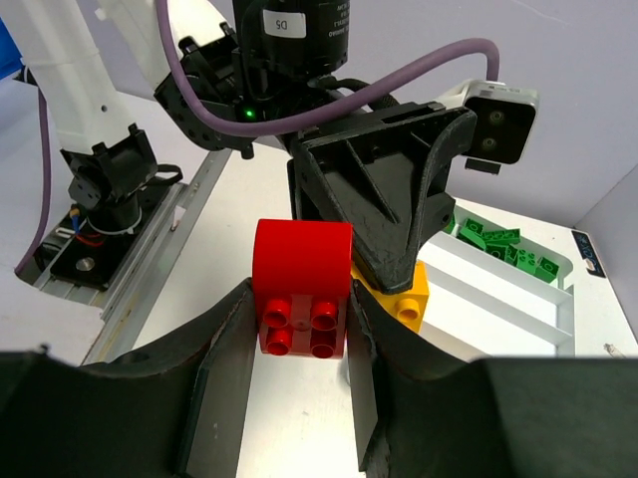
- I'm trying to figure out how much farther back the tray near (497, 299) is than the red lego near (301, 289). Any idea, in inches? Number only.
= 17.0
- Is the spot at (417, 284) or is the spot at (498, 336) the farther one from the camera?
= spot at (498, 336)
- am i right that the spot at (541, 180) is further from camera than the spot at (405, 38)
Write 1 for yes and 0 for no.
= 1
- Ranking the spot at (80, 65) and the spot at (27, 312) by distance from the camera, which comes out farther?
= spot at (27, 312)
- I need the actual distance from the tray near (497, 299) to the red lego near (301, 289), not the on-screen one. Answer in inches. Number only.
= 20.1
